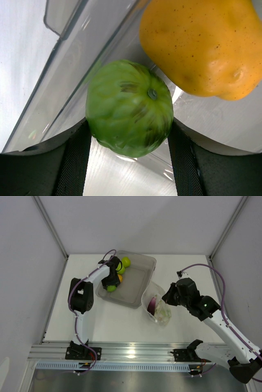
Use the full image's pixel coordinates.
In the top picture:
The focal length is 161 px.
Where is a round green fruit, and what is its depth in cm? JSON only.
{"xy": [128, 108], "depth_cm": 10.0}
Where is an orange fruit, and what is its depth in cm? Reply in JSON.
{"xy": [196, 45], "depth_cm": 8.7}
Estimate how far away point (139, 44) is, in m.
0.141
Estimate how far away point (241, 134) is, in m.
0.191
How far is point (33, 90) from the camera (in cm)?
17.2
